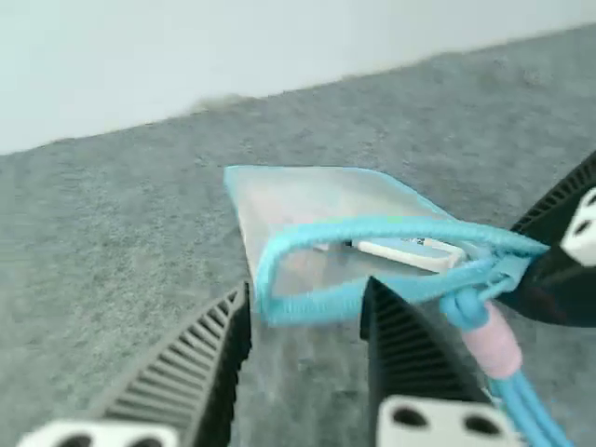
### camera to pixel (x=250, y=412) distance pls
It's about 18.5 cm away.

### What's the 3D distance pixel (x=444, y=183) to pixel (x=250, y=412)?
Estimated: 17.1 cm.

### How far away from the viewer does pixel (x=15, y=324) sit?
That's 23.0 cm.

